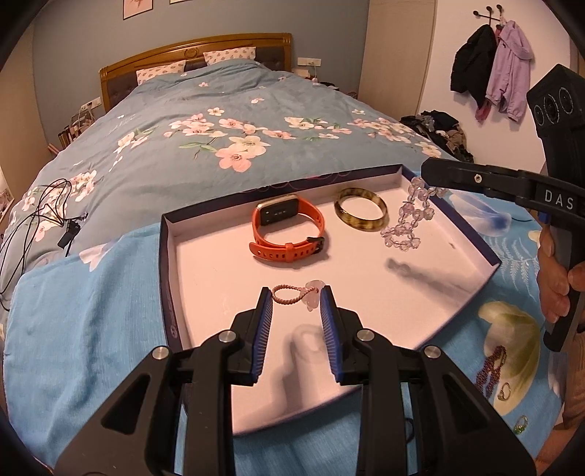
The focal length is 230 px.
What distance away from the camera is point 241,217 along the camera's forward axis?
21.8cm

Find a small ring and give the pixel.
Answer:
(505,391)

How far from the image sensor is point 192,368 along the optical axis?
2.47 inches

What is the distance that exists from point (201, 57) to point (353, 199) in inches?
77.91

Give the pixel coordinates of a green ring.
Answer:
(521, 424)

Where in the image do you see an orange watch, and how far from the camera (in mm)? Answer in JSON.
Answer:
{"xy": [289, 230], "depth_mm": 216}

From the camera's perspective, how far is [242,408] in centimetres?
10.9

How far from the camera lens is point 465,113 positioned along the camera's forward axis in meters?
1.10

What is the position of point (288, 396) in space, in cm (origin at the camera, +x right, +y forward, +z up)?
(-0.4, 11.8, -10.3)

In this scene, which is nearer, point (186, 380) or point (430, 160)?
point (186, 380)

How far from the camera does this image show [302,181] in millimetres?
228

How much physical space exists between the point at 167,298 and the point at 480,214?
1.349 feet

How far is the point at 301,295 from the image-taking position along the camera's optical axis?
135 mm

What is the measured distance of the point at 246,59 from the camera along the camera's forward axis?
4.466 ft

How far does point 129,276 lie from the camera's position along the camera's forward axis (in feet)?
0.54

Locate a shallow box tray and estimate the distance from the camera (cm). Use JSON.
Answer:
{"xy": [169, 263], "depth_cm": 16.4}

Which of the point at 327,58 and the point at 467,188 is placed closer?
the point at 467,188

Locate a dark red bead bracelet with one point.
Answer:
(491,368)

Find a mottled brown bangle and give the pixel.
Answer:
[362,213]

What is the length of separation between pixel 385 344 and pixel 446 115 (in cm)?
182.8

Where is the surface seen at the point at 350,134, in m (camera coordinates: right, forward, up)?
(0.170, 0.632, 0.313)

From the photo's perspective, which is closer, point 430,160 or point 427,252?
point 430,160

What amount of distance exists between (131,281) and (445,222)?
34.3 cm
